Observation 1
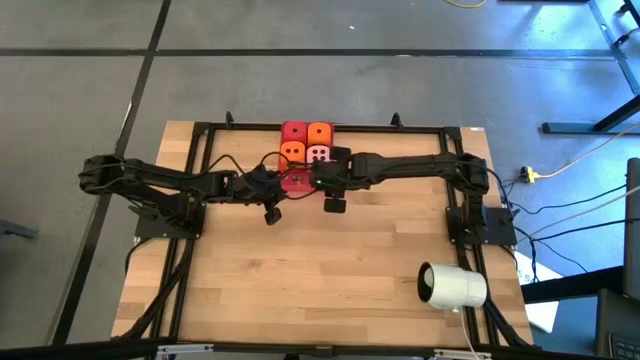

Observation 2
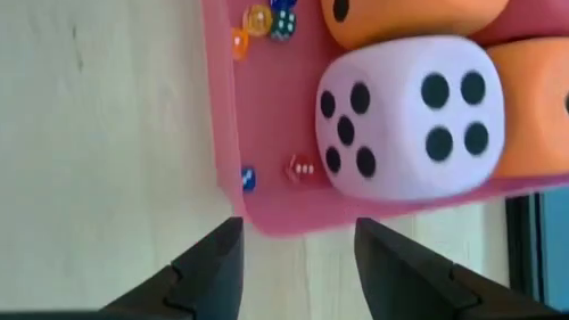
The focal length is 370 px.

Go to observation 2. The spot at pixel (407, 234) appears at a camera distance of 283 mm.
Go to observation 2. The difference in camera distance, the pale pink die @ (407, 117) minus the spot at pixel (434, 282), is 113 mm.
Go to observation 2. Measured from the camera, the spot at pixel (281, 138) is 240 mm away.
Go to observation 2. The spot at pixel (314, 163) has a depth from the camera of 249 mm.
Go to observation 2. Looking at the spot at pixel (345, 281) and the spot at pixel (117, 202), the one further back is the spot at pixel (345, 281).
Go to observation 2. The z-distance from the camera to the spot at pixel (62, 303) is 187 mm.
